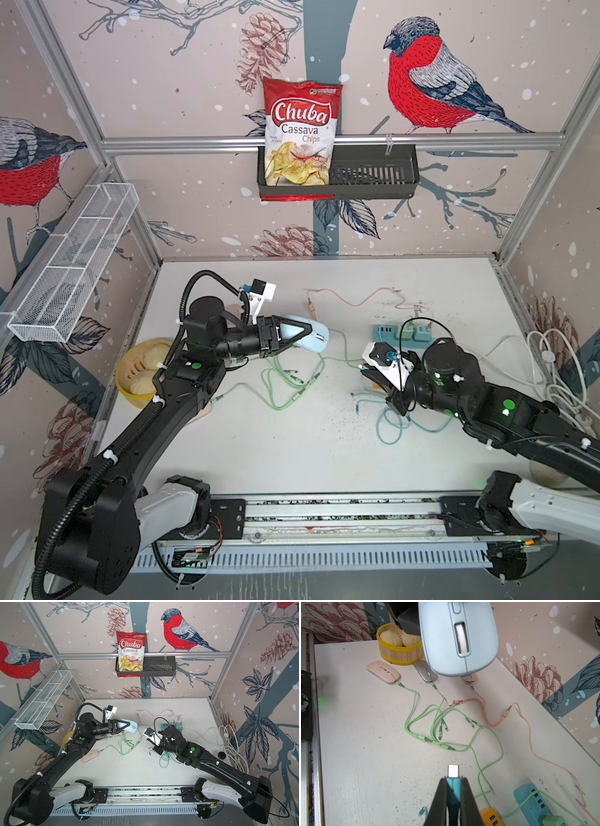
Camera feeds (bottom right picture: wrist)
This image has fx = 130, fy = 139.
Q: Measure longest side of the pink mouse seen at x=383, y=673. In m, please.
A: Around 0.112 meters.
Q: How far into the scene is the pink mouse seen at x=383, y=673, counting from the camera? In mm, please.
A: Around 431 millimeters.
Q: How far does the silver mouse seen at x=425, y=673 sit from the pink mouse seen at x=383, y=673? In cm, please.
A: Around 13.6 centimeters.
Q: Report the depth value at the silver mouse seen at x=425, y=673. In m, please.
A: Around 0.464 meters.
